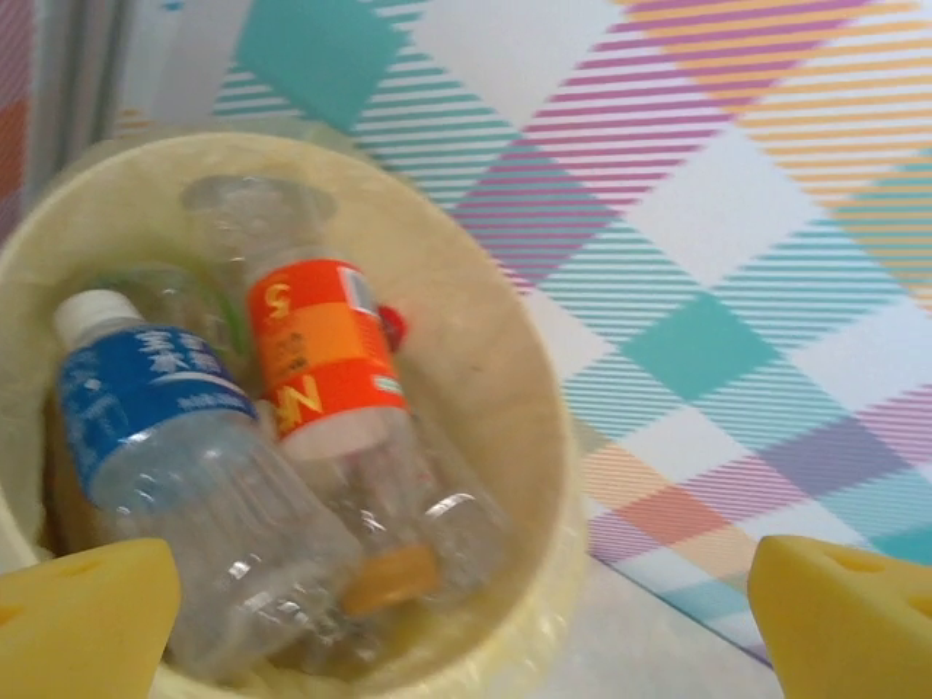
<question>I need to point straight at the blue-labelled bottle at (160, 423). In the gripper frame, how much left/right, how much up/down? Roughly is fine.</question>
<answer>Move the gripper 10 cm left and 3 cm down.</answer>
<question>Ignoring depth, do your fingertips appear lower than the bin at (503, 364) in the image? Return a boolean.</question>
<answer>True.</answer>
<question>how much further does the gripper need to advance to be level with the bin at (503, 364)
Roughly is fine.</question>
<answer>24 cm more.</answer>
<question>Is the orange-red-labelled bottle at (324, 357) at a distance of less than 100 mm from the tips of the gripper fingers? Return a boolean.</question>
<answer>false</answer>
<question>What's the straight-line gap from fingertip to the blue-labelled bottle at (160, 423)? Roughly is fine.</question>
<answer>Something like 14 cm.</answer>
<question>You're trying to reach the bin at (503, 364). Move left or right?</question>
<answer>Going by the photo, right.</answer>
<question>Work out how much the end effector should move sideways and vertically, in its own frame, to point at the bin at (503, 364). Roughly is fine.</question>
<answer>Aligning the claw with the bin at (503, 364) in the end effector's frame takes 3 cm right and 9 cm down.</answer>
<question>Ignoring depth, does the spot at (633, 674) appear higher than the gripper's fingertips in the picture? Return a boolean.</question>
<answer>False.</answer>
